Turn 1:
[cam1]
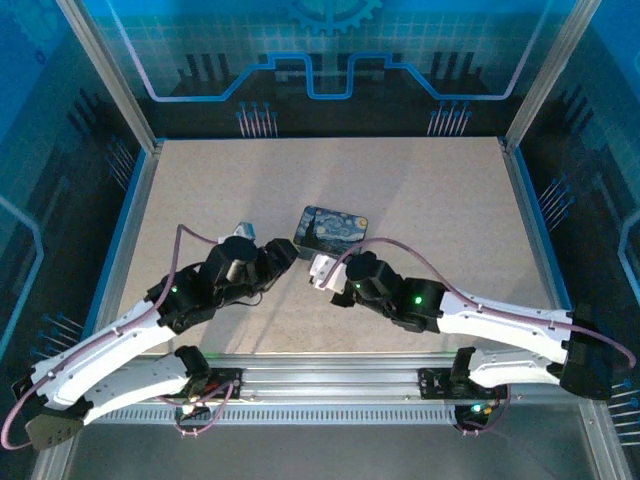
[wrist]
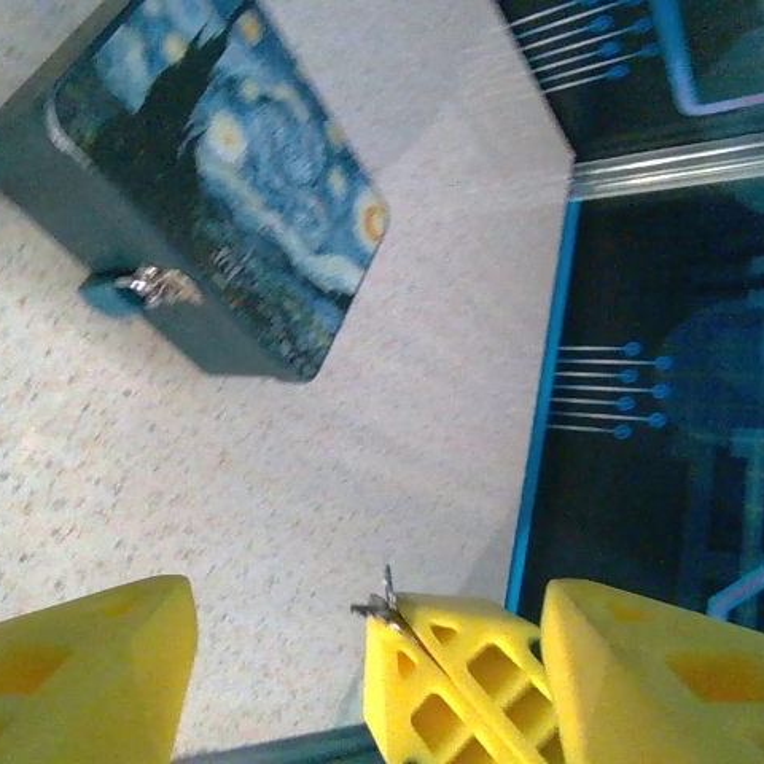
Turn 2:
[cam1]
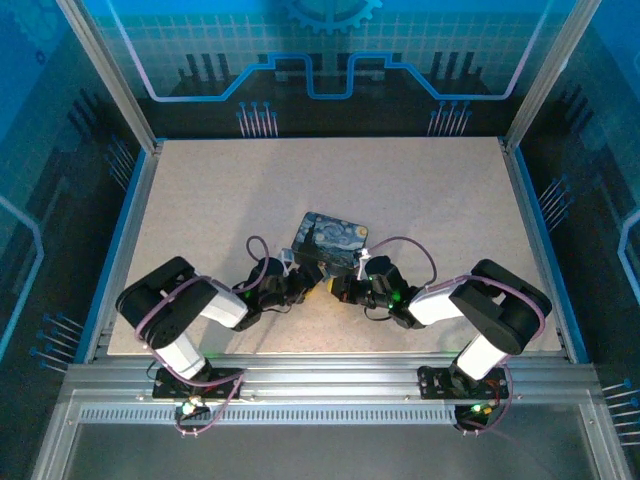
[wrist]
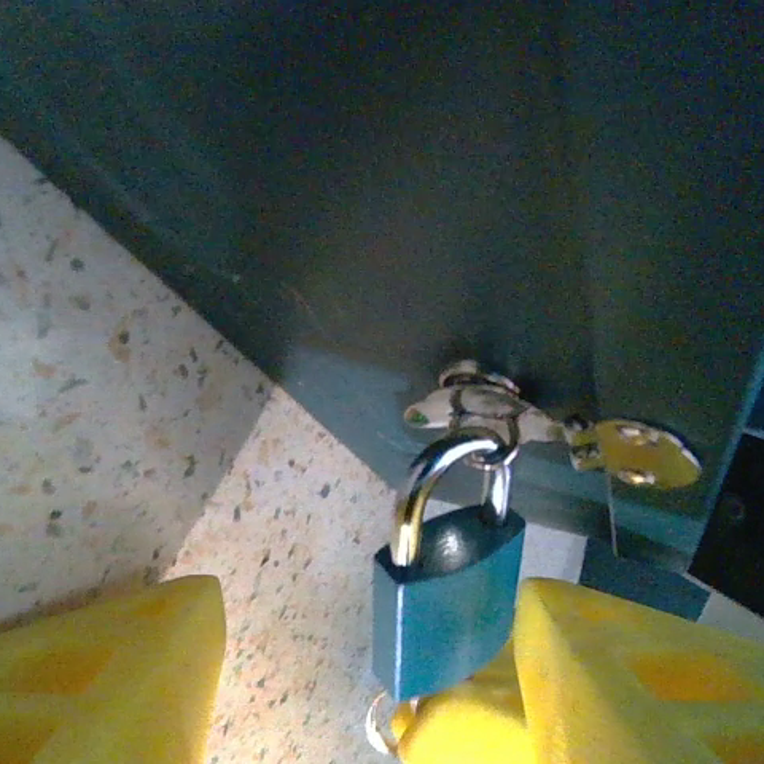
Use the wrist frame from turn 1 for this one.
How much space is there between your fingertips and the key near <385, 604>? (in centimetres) 7.5 centimetres
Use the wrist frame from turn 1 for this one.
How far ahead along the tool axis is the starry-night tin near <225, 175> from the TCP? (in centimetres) 21.5 centimetres
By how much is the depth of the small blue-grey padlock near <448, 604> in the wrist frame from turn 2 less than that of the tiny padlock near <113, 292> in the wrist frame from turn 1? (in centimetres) 19.5 centimetres
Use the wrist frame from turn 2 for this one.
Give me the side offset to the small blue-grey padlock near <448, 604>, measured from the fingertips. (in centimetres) right: 1.2 centimetres
